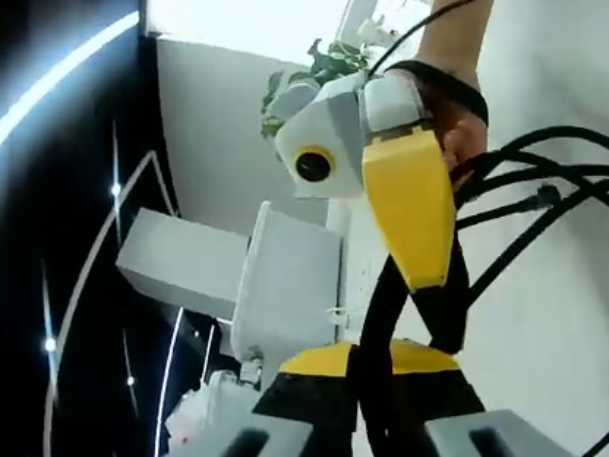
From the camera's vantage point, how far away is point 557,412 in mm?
110

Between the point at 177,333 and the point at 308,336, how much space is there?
5004 millimetres

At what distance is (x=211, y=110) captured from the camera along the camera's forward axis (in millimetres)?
2928

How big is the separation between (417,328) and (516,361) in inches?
6.25

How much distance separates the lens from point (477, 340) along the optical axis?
20.7cm

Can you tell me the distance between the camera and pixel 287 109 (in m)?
0.21

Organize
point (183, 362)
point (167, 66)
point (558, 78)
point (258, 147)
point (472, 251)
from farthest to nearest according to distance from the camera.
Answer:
1. point (183, 362)
2. point (258, 147)
3. point (167, 66)
4. point (472, 251)
5. point (558, 78)

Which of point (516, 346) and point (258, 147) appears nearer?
point (516, 346)

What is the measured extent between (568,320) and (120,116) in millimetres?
3354

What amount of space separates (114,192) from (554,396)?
322.9 cm

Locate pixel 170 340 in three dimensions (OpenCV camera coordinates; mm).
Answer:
(-2361, 1930, 4698)

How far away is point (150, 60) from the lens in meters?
2.59

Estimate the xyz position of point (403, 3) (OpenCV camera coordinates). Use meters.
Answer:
(0.261, -0.660, 0.695)

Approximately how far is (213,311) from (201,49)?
2.59 metres

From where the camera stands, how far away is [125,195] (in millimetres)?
2853

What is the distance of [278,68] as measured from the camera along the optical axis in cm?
243.7

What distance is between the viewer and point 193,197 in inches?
164.42

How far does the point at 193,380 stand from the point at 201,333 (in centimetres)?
96.3

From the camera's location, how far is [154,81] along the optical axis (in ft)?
9.31

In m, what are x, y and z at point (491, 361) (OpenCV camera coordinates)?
(0.132, 0.106, 0.185)

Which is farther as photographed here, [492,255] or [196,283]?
[196,283]

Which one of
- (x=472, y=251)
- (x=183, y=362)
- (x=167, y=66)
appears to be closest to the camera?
(x=472, y=251)

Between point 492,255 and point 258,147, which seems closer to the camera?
point 492,255
